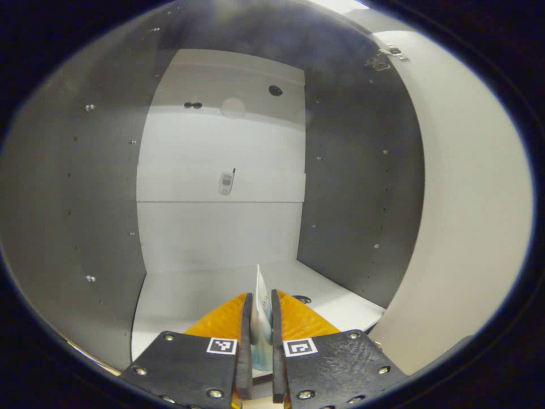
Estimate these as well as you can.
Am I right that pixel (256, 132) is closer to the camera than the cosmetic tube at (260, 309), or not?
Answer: no
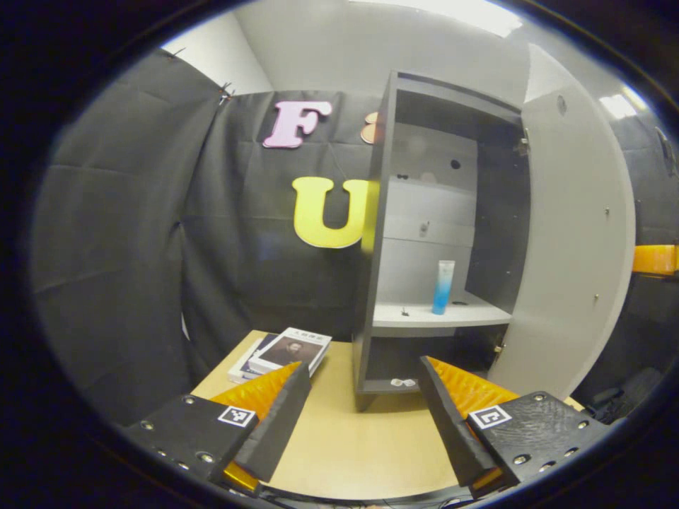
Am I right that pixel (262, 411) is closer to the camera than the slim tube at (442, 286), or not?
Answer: yes
